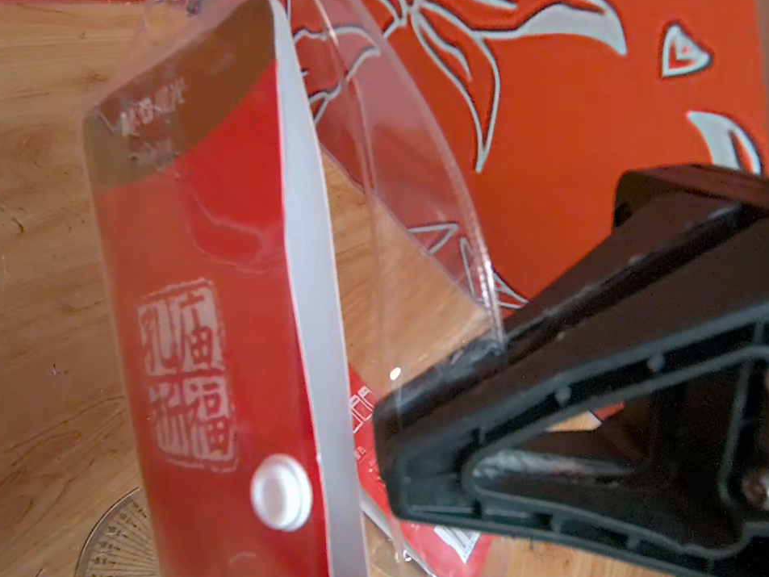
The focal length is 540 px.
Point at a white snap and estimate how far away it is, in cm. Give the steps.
Location: (283, 488)
Edge pixels: (281, 454), (281, 530)
Size in pixels = 530 - 454 = 76 px
Real size ≈ 1.4 cm
Depth = focal length × real size / size in pixels = 540 × 1.4 / 76 = 9.9 cm
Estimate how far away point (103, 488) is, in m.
0.276
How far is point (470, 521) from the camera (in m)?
0.102
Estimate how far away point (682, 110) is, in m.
0.458
